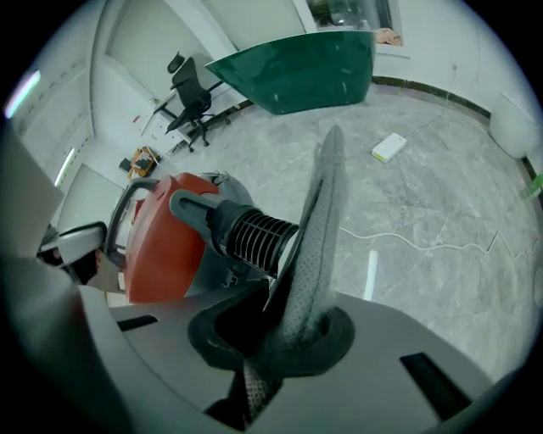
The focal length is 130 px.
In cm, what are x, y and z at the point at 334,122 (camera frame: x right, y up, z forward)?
(38.6, 61.1, 65.8)

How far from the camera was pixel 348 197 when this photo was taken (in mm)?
467

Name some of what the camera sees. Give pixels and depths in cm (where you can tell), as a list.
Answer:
- white box (388, 147)
- dark grey dust bag (317, 220)
- red vacuum cleaner (162, 245): 9.8 cm

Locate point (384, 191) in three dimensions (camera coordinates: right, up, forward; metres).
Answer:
(0.441, 0.104, 0.411)

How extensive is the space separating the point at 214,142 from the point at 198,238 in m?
1.543

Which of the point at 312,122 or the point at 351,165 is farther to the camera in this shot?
the point at 312,122

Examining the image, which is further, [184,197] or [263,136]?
[263,136]

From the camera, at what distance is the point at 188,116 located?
40.88 inches

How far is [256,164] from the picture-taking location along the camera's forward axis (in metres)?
0.761

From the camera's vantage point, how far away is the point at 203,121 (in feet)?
4.673

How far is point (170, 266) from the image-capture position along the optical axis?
0.346ft

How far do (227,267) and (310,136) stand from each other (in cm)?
81.6

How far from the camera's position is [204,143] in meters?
1.269

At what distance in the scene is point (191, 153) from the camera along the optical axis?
1.483 m

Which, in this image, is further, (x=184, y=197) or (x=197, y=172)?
(x=197, y=172)

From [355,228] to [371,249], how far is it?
0.091 metres

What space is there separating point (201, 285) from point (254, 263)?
0.284ft

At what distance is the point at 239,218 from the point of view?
0.120m
